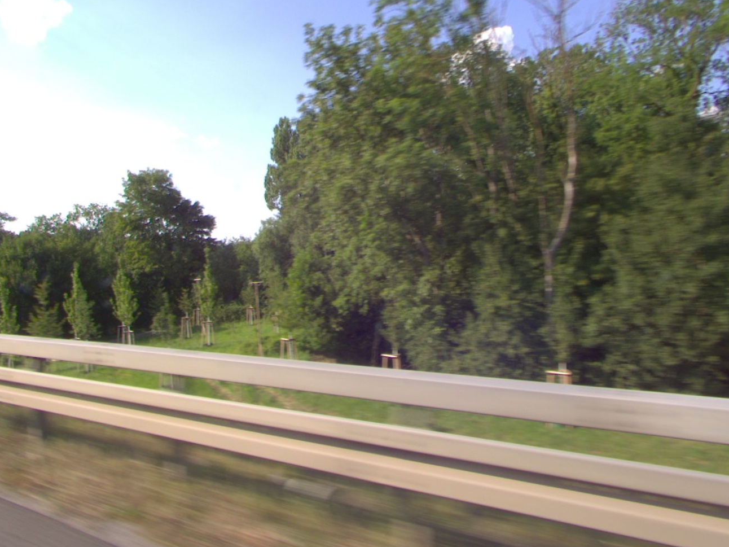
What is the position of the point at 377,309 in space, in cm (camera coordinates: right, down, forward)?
(102, 267, 4264)

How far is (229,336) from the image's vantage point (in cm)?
4263

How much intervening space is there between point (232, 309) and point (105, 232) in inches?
708

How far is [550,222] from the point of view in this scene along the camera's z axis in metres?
21.5

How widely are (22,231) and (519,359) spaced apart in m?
43.9

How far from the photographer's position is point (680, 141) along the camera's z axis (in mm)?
23943

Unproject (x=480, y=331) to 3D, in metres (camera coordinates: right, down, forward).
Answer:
(4.71, 2.26, 22.53)

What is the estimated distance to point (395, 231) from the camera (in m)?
30.5

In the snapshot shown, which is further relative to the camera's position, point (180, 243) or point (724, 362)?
point (180, 243)

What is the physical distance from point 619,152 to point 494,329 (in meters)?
17.0

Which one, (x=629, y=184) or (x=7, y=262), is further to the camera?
(x=7, y=262)

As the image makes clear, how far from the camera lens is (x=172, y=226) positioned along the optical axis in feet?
216

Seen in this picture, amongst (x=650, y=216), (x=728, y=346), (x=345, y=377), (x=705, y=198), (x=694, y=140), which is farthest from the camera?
(x=345, y=377)

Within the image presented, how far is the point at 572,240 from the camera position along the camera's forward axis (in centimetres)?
2182

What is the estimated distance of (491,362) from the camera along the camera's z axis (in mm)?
20367

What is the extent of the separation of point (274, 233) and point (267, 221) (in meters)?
1.49

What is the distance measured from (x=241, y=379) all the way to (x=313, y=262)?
40.7 feet

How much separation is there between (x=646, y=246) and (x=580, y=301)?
3925 millimetres

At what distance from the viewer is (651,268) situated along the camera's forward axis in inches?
726

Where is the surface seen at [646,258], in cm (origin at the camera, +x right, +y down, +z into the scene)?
(948, -49, 1865)

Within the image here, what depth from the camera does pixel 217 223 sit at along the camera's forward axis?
6488 cm

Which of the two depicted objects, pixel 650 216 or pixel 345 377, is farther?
pixel 345 377

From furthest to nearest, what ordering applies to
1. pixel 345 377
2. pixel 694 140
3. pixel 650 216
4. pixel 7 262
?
pixel 7 262
pixel 345 377
pixel 694 140
pixel 650 216
